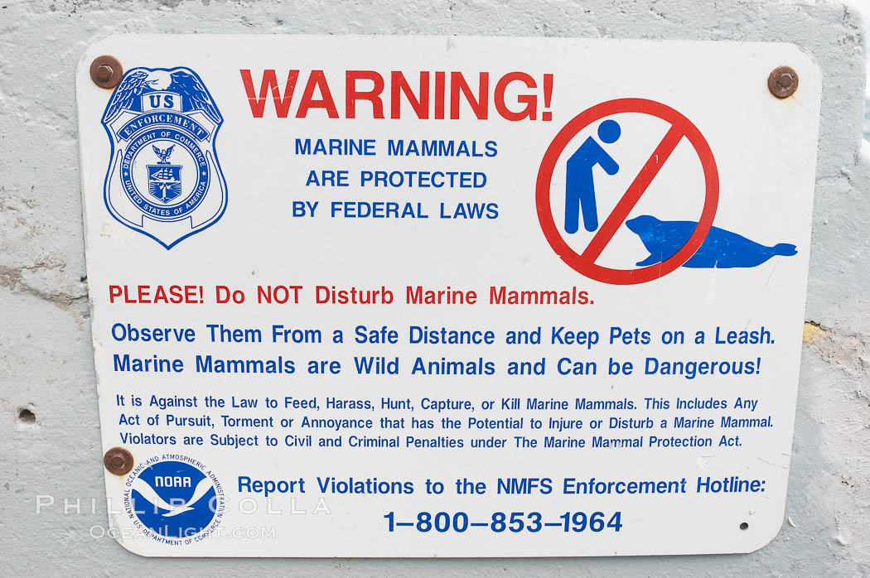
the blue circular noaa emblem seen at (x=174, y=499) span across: 7 cm
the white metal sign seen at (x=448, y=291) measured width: 45 cm
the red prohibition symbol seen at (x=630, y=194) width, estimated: 12 cm
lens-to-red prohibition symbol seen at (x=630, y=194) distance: 46 cm
